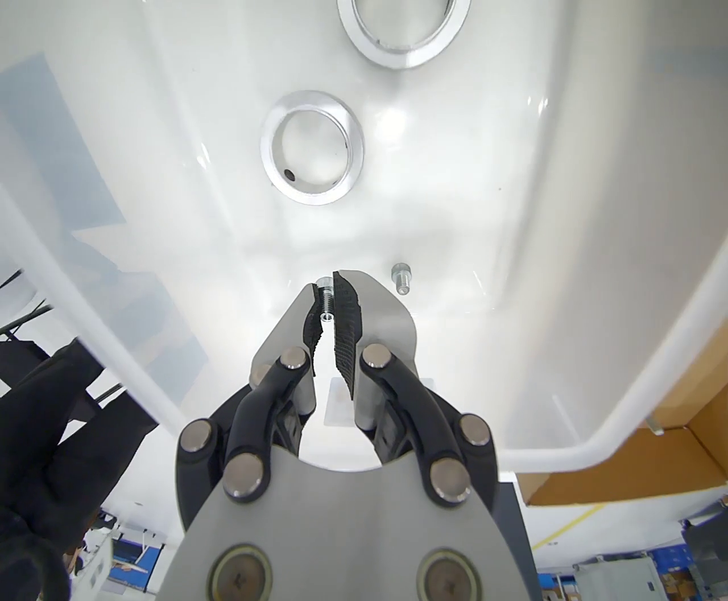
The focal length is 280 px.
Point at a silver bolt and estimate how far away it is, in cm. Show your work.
Location: (400, 272)
Opposite edges: (401, 263), (401, 295)
Size in pixels = 295 − 263 = 32 px
True size ≈ 2.0 cm
Distance from the camera = focal length × true size / size in pixels = 280 × 2.0 / 32 = 17.5 cm
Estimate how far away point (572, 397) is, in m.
0.123
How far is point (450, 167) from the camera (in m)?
0.138
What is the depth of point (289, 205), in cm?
15.8
